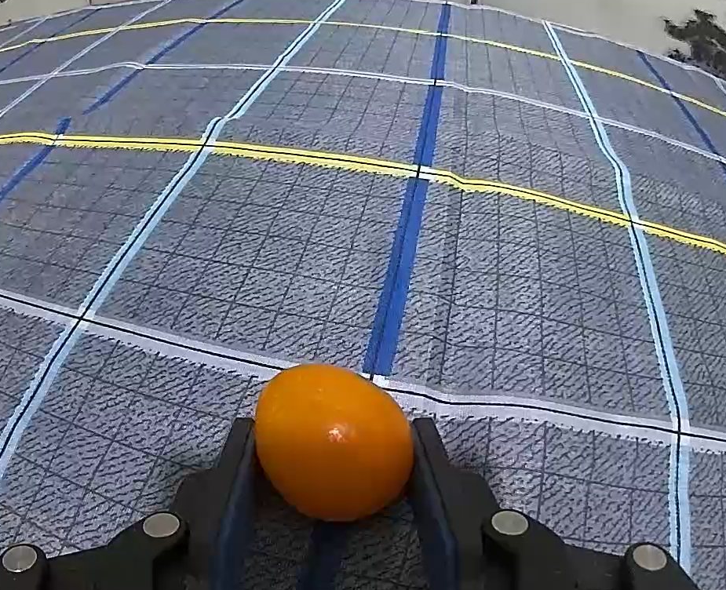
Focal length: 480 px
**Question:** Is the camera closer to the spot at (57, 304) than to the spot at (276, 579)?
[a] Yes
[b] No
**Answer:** b

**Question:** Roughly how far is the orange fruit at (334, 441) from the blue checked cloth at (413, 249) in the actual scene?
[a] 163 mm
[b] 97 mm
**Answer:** b

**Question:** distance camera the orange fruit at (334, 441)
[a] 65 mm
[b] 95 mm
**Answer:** b

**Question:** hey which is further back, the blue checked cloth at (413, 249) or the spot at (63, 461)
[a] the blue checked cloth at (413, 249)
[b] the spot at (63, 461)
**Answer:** a

